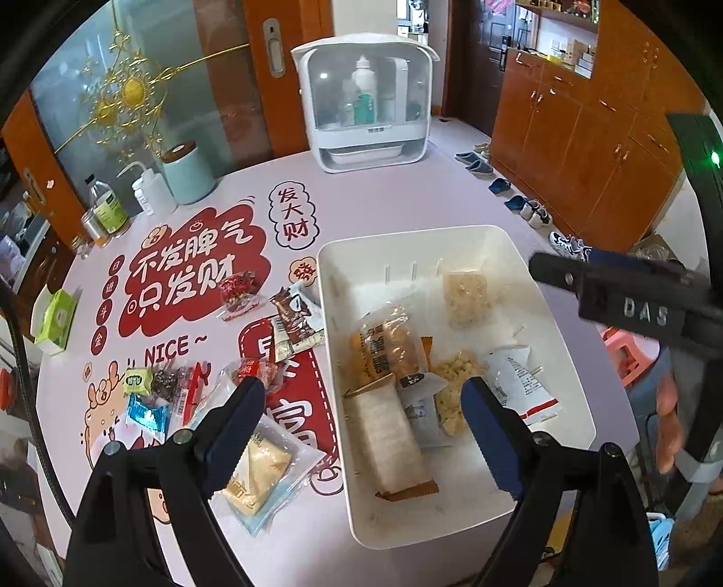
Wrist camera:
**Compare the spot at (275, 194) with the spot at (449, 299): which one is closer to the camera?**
the spot at (449, 299)

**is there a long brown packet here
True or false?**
true

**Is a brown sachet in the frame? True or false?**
true

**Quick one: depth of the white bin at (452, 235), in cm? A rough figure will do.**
roughly 34 centimetres

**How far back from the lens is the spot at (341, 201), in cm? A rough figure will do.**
roughly 50 centimetres

